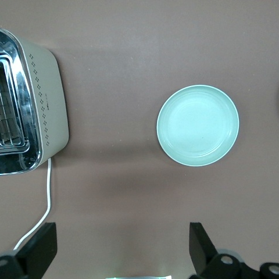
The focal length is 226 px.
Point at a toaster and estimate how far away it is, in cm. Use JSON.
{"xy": [46, 105], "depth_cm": 43.0}
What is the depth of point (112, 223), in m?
0.62
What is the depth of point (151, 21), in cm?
51.6
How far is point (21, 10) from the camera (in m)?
0.51
